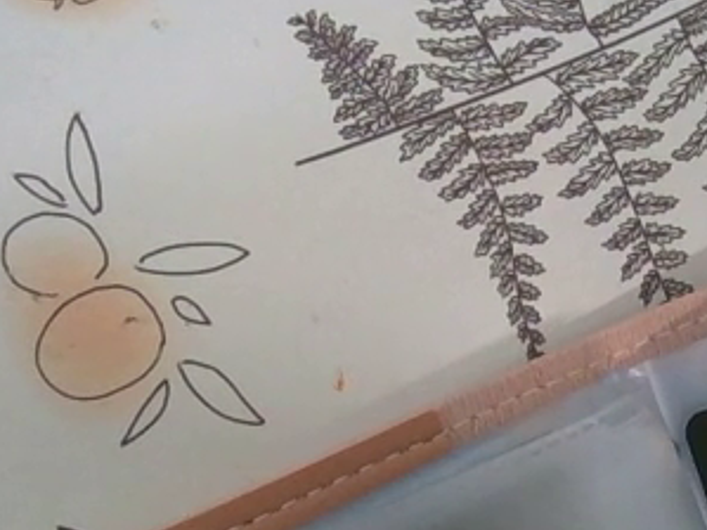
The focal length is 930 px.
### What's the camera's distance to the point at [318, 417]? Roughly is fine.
The camera sees the point at [318, 417] at a depth of 103 mm.

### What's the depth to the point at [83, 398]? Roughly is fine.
The depth at the point at [83, 398] is 98 mm.

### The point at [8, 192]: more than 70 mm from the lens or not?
Yes

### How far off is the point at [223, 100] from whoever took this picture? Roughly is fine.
From the viewpoint of this photo, the point at [223, 100] is 105 mm away.

